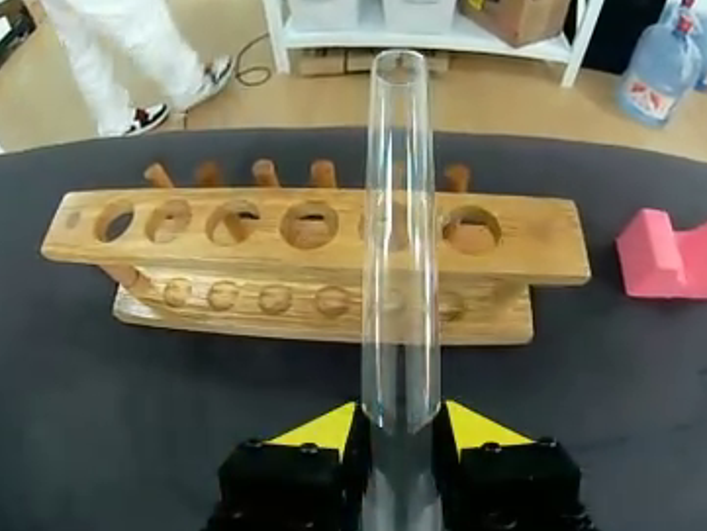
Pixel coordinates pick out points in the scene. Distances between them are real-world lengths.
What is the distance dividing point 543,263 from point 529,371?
0.090 m

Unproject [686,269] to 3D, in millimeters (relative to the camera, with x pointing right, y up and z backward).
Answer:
(209, -4, -200)

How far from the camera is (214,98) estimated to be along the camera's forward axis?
58.89 inches

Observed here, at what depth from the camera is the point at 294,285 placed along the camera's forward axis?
218 mm

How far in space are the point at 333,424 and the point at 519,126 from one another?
4.699ft

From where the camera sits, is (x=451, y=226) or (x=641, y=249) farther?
(x=641, y=249)

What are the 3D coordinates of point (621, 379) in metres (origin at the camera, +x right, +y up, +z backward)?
(0.149, -0.066, -0.192)

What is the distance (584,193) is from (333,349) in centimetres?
19.7

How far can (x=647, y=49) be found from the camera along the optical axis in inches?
42.62

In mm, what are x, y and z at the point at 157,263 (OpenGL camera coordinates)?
(-80, 0, -154)

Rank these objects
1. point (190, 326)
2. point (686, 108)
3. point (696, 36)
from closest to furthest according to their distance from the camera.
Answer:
point (190, 326), point (696, 36), point (686, 108)

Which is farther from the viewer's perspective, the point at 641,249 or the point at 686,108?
the point at 686,108

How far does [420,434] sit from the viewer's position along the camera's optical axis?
3.82 inches

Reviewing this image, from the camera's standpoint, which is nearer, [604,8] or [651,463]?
[651,463]

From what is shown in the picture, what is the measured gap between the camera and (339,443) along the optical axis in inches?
3.40

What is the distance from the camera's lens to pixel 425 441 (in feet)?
0.319

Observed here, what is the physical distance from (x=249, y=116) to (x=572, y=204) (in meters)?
1.459

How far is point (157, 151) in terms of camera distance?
0.956 feet

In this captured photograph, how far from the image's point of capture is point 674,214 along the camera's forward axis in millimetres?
238

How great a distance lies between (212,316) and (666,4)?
1963mm

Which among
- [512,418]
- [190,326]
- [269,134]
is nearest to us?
[512,418]

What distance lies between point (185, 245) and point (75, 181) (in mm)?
229

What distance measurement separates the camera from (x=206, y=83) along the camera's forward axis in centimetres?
143.4
